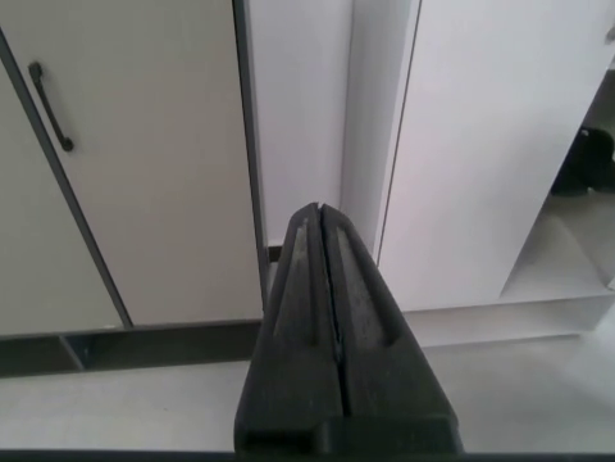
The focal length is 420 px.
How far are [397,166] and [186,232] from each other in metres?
0.305

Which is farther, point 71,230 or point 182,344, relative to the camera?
point 182,344

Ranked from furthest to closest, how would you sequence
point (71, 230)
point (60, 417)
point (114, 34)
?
point (60, 417)
point (71, 230)
point (114, 34)

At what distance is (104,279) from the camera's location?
2.081ft

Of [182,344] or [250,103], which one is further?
[182,344]

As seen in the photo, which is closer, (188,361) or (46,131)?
(46,131)

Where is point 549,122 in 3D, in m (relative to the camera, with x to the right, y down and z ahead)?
(0.309, -0.139, 0.558)

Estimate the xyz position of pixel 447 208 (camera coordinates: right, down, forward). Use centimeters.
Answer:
(20.2, -3.2, 62.6)

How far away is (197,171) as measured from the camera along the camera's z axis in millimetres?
529

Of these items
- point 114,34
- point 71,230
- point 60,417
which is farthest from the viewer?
point 60,417

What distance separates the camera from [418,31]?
0.454 meters

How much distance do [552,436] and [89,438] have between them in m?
0.830

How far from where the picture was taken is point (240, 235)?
0.603 m

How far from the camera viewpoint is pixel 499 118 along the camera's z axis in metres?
0.542

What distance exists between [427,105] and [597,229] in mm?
548

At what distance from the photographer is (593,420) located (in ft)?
2.607

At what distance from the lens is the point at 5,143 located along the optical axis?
0.480 m

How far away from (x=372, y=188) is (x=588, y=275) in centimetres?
51.6

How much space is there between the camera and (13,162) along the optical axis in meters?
0.496

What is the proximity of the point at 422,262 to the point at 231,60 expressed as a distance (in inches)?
17.09

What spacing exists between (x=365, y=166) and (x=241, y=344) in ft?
1.347

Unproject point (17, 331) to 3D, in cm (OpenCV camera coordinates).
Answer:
(-50.3, 17.4, 69.7)

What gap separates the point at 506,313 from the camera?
0.913 meters
